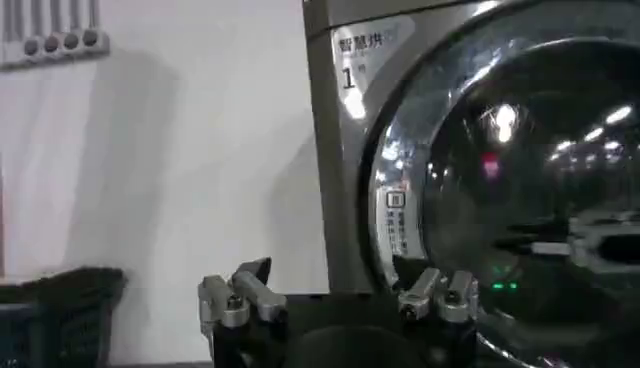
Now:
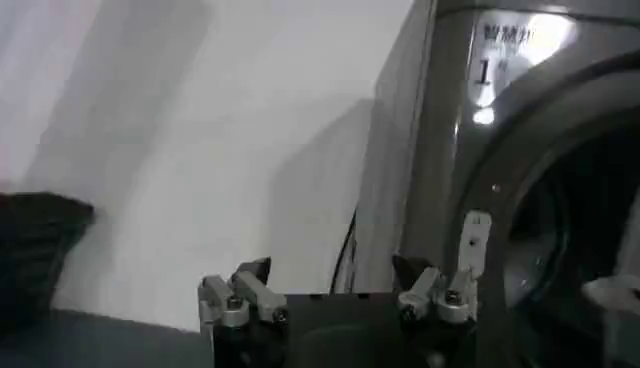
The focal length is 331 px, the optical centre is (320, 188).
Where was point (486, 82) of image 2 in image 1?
[352, 86]
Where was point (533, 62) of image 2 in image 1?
[385, 58]
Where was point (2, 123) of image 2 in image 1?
[38, 219]
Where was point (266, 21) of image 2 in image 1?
[225, 70]
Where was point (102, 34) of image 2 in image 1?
[97, 123]
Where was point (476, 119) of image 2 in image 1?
[353, 116]
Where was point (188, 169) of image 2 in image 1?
[192, 216]
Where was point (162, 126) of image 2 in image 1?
[162, 185]
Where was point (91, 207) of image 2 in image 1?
[121, 270]
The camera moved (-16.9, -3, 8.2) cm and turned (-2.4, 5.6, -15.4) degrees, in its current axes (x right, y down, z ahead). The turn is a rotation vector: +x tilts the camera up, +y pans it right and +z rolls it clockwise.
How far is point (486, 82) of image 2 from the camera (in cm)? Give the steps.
In image 1: (352, 86)
Lens distortion: small
With the camera's turn undone = (352, 86) rotated by (2.4, -5.6, 15.4) degrees = (348, 80)
Shift in x = 348 - 486 = -138 px
Pixels from centre = 348 - 320 = 28 px
Depth = (focal length * move right - pixels from centre * move ahead) / shift = (331 * (-16.9) - 28 * 8.2) / (-138) = (-5593.9 - 229.6) / (-138) = -5823.5 / (-138) = 42.2 cm
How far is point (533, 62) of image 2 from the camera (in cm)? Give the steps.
In image 1: (385, 58)
Lens distortion: small
With the camera's turn undone = (385, 58) rotated by (2.4, -5.6, 15.4) degrees = (387, 62)
Shift in x = 387 - 533 = -146 px
Pixels from centre = 387 - 320 = 67 px
Depth = (focal length * move right - pixels from centre * move ahead) / shift = (331 * (-16.9) - 67 * 8.2) / (-146) = (-5593.9 - 549.4) / (-146) = -6143.3 / (-146) = 42.1 cm
